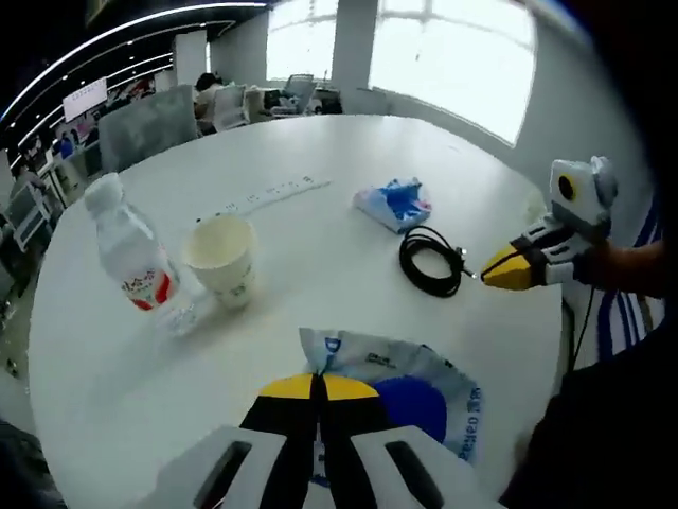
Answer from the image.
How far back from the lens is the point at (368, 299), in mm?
263 millimetres or so.
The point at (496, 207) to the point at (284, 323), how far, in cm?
It's about 57.3 centimetres.
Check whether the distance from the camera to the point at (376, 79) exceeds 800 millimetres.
Yes
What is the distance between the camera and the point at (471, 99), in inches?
49.7 inches.
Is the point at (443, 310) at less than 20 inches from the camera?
Yes
